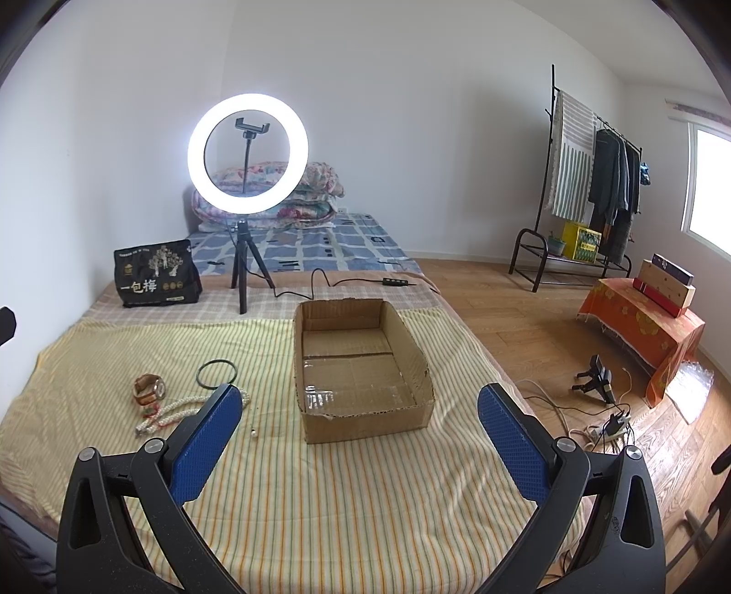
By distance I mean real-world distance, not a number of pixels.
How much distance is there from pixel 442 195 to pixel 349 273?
1342 millimetres

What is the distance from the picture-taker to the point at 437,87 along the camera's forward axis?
4.614ft

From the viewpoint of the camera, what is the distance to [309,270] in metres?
0.84

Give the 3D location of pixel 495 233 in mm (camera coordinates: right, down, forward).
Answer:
(1060, -556, 1982)

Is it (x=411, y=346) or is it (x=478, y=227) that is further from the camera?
(x=478, y=227)

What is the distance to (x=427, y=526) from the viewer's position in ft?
0.73

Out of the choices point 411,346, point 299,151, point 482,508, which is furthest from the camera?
point 299,151

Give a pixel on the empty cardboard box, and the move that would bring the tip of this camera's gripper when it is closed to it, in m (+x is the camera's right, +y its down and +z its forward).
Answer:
(361, 360), offset (0.002, 0.057, 0.330)

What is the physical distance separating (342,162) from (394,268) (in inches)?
42.24

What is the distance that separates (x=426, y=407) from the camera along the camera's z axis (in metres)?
0.31

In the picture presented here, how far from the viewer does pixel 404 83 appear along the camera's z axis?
4.529ft

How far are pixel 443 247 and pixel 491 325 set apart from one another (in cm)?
91.7

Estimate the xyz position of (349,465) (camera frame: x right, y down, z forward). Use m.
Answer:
(-0.012, 0.190, 0.292)

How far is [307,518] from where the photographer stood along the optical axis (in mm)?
226

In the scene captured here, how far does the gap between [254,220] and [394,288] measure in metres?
0.86

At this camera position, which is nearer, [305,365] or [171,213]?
[305,365]

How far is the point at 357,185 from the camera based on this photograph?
1.70m

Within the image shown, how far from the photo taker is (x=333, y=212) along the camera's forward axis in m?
1.32
